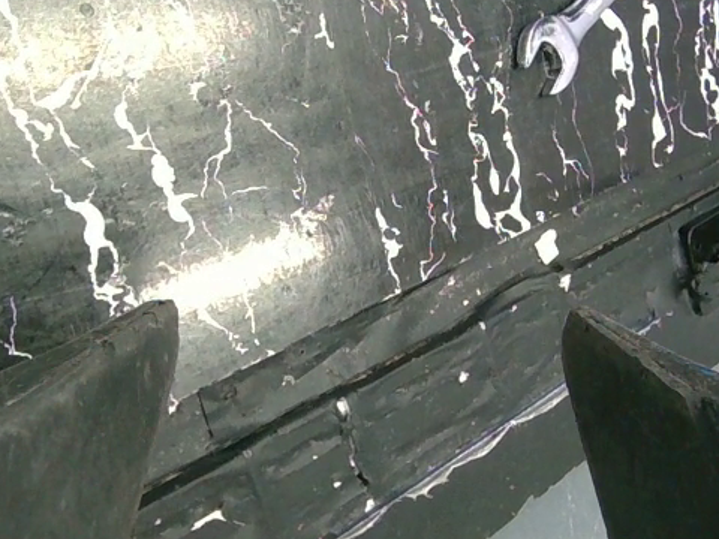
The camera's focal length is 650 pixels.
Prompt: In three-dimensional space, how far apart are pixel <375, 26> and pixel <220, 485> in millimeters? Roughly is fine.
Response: 225

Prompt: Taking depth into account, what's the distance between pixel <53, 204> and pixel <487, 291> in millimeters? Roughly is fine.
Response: 235

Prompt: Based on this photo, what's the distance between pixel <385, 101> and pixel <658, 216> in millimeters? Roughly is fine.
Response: 252

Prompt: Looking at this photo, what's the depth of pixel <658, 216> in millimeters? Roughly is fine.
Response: 460

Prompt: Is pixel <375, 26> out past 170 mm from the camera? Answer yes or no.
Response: yes

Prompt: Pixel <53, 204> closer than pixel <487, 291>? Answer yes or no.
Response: yes

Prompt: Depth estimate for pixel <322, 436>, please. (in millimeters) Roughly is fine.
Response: 316

